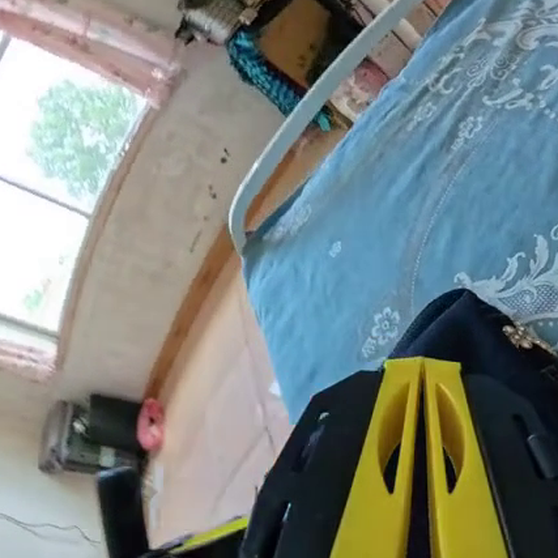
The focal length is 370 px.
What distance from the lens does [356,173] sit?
1.003 meters

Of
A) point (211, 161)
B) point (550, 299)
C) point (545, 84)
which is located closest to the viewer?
point (550, 299)

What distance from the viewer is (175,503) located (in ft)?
13.970

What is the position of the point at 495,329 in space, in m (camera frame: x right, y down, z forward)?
(0.245, 0.051, 0.368)

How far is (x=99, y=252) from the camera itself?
5117mm

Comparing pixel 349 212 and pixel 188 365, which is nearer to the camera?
pixel 349 212

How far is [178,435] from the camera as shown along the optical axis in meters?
4.835

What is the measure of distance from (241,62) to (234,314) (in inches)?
103.21

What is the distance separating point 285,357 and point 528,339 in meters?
0.636

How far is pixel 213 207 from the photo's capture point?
517.7 centimetres

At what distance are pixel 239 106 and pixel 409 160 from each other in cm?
421.7

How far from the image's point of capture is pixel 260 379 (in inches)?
126.64

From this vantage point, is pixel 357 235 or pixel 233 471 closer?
pixel 357 235

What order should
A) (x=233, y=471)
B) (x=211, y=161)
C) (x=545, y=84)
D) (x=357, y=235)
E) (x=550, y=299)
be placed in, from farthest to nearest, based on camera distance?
(x=211, y=161) → (x=233, y=471) → (x=357, y=235) → (x=545, y=84) → (x=550, y=299)

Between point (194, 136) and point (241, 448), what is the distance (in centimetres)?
361.1

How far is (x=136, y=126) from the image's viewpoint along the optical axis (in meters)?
4.435

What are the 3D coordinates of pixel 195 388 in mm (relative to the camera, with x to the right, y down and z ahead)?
(-1129, 1335, 4731)

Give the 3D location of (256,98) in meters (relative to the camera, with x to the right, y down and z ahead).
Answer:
(-0.396, -2.193, 4.497)

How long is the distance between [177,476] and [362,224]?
15.457 ft

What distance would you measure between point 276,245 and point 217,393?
315.7 cm

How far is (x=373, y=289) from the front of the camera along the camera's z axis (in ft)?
2.383

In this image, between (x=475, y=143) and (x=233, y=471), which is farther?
(x=233, y=471)

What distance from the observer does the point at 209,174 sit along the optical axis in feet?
16.147
